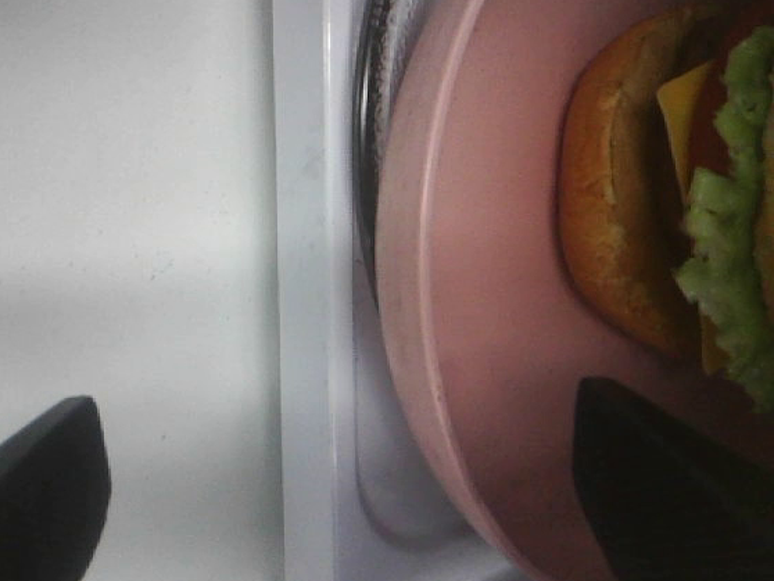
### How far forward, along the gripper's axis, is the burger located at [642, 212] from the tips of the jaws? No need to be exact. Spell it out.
three inches

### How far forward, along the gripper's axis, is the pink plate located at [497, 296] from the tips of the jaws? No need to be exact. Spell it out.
three inches

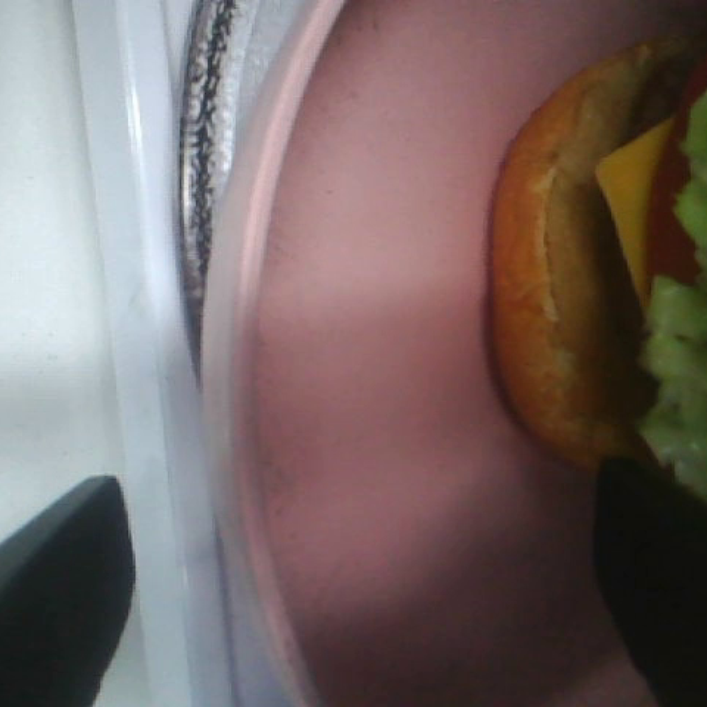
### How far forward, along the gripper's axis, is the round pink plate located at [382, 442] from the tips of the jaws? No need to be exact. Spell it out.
one inch

